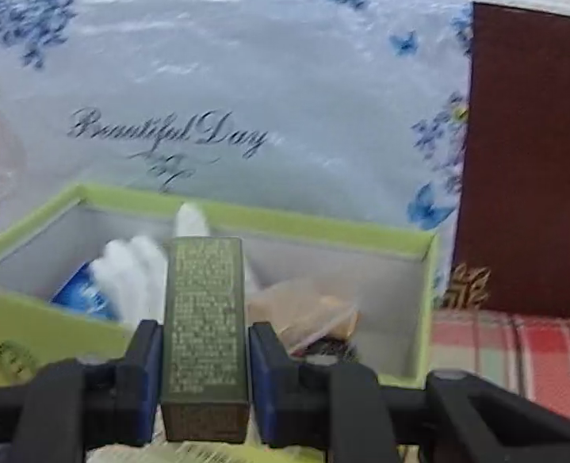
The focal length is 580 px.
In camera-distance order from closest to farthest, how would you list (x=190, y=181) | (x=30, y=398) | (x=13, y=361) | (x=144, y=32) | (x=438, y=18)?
(x=30, y=398), (x=13, y=361), (x=438, y=18), (x=144, y=32), (x=190, y=181)

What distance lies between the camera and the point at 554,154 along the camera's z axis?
0.42 m

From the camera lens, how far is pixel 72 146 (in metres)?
0.48

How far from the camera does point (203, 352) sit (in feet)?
0.43

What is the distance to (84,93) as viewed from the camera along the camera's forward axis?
1.518 ft

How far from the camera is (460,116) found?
1.381 feet

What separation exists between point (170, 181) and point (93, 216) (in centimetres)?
7.1

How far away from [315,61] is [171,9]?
119 mm

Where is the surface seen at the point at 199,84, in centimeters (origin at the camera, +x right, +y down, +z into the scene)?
(-6.5, -11.4, 44.4)

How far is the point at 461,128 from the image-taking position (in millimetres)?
424

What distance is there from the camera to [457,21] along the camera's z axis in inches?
15.57

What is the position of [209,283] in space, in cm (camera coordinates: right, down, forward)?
(-1.8, 1.3, 14.4)

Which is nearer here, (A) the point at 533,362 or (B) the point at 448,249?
(A) the point at 533,362

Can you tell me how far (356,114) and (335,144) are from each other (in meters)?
0.03

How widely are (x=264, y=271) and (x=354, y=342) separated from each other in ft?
0.27

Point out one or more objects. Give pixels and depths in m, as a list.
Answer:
- blue packet [86, 293]: 0.391 m
- small olive-green box [205, 305]: 0.140 m
- open lime-green box [43, 329]: 0.301 m

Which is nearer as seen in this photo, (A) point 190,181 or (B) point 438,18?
(B) point 438,18

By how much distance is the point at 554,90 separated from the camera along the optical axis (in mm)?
401
